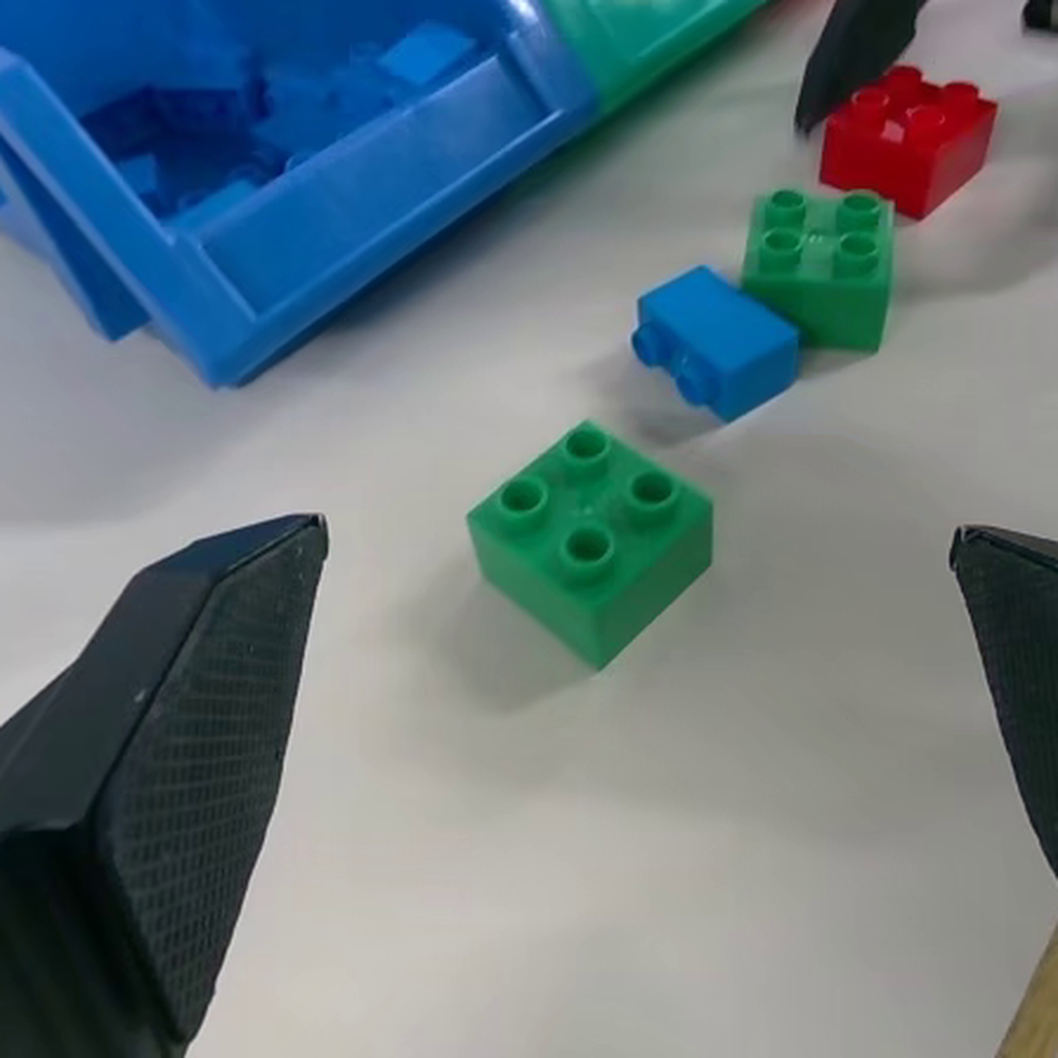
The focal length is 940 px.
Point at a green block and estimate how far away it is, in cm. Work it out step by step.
Pixel: (593, 537)
Edges: (523, 606), (662, 467)
Size in the image = √((662 - 523)² + (606 - 467)²) = 197 px
Physical size ≈ 3.5 cm
Distance = focal length × physical size / size in the image = 940 × 3.5 / 197 = 16.7 cm
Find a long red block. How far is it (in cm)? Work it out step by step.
Pixel: (910, 138)
Edges: (840, 110), (980, 166)
Size in the image = √((980 - 840)² + (166 - 110)²) = 151 px
Physical size ≈ 3.9 cm
Distance = focal length × physical size / size in the image = 940 × 3.9 / 151 = 24.3 cm
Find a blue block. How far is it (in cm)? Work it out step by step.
Pixel: (730, 355)
Edges: (643, 298), (780, 391)
Size in the image = √((780 - 643)² + (391 - 298)²) = 166 px
Physical size ≈ 3.6 cm
Distance = focal length × physical size / size in the image = 940 × 3.6 / 166 = 20.4 cm
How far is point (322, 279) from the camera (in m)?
0.196
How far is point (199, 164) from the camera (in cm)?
27.5
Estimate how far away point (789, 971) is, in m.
0.123
